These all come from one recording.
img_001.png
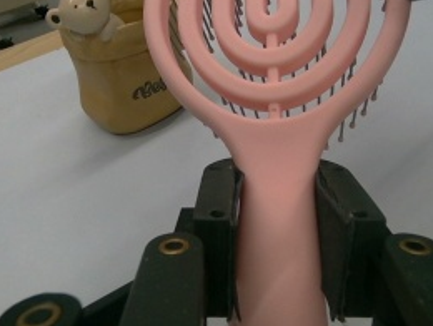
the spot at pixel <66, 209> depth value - 22.9 cm
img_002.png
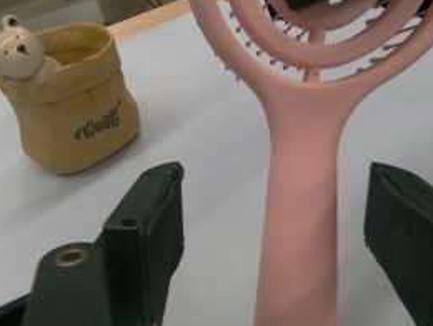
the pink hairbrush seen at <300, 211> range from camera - 10.3 cm
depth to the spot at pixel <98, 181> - 26.0 cm
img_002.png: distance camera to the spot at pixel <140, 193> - 8.7 cm
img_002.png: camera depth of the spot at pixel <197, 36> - 41.6 cm
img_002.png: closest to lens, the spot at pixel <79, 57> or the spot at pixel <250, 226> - The spot at pixel <250, 226>
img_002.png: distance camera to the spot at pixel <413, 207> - 7.7 cm
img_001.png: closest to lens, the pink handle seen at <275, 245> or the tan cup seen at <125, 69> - The pink handle
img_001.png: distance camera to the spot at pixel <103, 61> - 22.7 cm
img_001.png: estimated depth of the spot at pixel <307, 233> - 7.9 cm
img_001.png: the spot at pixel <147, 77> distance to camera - 24.4 cm
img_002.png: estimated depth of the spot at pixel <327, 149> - 10.3 cm
